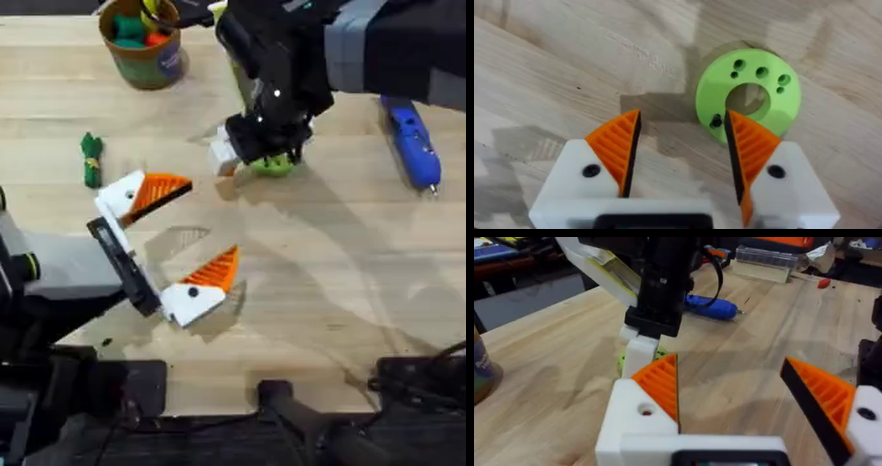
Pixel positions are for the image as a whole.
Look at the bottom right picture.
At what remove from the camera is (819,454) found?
304 millimetres

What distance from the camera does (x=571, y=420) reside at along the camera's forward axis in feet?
1.106

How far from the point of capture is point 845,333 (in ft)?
1.756

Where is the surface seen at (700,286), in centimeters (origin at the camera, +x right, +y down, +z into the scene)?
(7.8, -21.6, 74.1)

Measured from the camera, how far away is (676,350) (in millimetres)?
473

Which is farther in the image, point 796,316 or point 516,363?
point 796,316

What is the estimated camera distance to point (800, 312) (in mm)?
612

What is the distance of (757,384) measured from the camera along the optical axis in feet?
1.315

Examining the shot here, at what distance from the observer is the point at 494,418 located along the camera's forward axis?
338mm

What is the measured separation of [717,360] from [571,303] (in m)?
0.433

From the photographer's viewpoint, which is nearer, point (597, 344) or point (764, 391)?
point (764, 391)

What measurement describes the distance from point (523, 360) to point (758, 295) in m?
0.620

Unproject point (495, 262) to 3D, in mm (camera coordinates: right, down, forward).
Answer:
(-918, -466, 1178)

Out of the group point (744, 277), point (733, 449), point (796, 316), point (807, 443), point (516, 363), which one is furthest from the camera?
point (744, 277)

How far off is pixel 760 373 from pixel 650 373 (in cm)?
30.3

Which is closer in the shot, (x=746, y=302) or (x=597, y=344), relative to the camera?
(x=597, y=344)

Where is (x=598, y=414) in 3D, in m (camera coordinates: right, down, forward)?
(-0.115, 0.090, 0.347)

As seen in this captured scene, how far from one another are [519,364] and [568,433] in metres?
0.203

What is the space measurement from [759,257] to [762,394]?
1.766 feet

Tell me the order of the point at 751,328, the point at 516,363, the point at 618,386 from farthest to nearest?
the point at 751,328, the point at 516,363, the point at 618,386

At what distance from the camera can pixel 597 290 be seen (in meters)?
0.696

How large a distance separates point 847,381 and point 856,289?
49.2 cm

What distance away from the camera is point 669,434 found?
0.115 m
